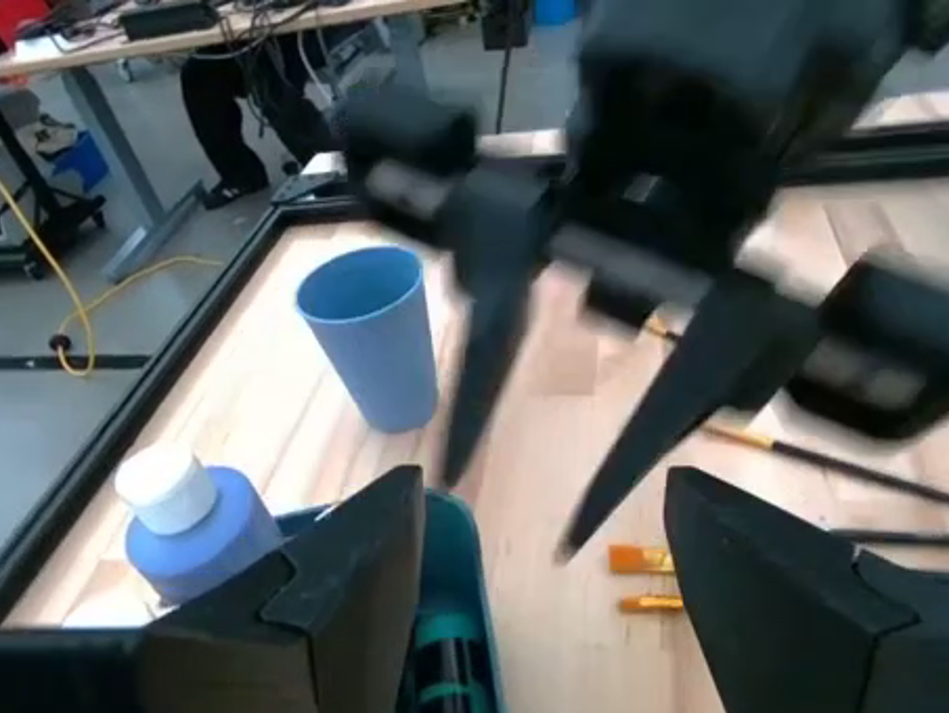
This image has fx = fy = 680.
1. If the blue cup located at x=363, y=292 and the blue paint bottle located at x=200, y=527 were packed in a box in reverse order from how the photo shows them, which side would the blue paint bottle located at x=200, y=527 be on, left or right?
Right
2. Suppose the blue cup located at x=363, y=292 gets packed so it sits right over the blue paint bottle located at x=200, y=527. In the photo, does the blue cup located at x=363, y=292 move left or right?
Left
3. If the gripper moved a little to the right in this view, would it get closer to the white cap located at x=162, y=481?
No
